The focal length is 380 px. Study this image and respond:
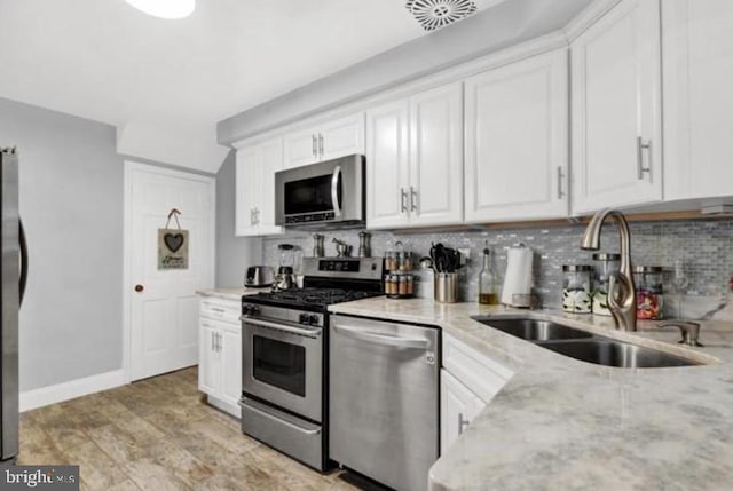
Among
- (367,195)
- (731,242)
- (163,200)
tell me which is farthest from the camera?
(163,200)

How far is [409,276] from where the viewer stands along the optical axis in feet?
7.82

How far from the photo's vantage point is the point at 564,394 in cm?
73

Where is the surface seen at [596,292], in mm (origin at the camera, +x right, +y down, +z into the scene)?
(1090, 223, 1785)

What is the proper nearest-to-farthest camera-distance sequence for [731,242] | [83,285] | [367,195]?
1. [731,242]
2. [367,195]
3. [83,285]

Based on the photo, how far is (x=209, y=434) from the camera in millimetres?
2484

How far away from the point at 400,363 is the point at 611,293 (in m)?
0.93

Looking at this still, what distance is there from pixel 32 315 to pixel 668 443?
3804mm

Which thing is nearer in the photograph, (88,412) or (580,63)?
(580,63)

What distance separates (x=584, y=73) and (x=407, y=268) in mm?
1376

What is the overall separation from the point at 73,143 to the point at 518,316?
3616 mm

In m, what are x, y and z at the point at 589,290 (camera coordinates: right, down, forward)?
(1.09, 0.22, 1.85)

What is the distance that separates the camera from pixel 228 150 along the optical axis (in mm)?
4027

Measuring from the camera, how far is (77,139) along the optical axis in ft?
10.3

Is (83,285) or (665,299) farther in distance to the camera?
(83,285)

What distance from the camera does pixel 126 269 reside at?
3.44 m

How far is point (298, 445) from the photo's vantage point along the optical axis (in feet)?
7.03

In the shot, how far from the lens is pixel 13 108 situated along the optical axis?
2.81 meters

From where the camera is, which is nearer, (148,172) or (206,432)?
(206,432)

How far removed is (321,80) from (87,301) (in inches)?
106

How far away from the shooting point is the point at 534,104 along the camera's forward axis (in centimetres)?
181

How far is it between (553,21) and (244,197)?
2.55 meters

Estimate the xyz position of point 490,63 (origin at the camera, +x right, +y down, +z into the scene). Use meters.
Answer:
(0.64, -0.93, 1.93)
